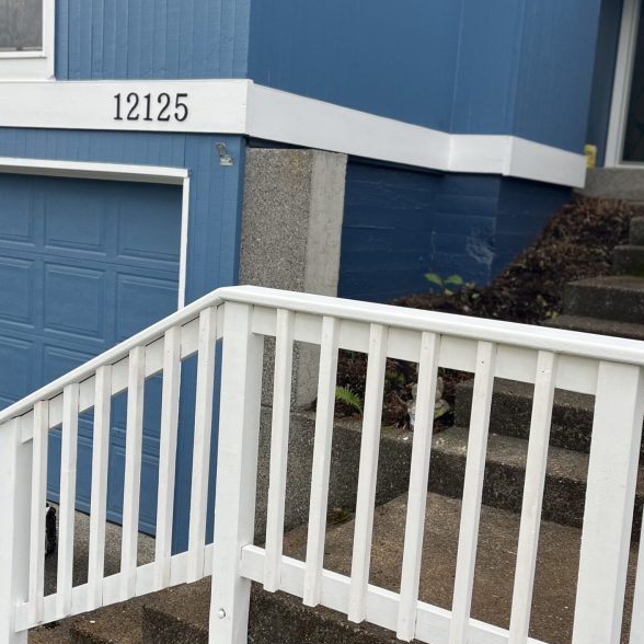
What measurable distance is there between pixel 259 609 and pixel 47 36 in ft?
11.9

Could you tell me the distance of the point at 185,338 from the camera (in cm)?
275

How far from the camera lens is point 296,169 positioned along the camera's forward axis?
438cm

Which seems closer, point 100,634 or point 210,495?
point 100,634

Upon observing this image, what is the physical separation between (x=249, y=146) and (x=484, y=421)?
2.71 meters

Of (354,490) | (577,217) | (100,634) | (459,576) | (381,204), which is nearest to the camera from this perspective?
(459,576)

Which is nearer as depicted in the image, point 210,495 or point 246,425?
point 246,425

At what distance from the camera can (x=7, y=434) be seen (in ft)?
10.8

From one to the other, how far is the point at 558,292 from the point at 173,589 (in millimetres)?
3538

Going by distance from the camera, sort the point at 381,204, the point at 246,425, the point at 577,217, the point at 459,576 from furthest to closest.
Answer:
the point at 577,217 > the point at 381,204 > the point at 246,425 > the point at 459,576

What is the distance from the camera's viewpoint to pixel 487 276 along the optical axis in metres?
6.11

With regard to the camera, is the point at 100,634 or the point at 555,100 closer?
the point at 100,634

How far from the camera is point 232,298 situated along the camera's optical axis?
258 cm

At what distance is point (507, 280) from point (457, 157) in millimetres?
945

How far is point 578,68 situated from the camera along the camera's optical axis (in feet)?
22.7

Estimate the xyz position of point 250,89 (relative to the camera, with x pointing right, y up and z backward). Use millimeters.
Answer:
(-352, 1145, -4304)

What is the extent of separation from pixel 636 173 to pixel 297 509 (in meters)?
4.32

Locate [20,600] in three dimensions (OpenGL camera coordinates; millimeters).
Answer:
(-1143, -1056, -3314)

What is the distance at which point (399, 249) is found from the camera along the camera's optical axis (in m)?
5.92

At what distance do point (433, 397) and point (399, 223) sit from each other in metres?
3.78

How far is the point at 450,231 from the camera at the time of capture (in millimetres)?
6226

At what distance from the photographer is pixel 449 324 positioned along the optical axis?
83.2 inches

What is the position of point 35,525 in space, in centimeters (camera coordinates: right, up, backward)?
(-106, -76, -325)
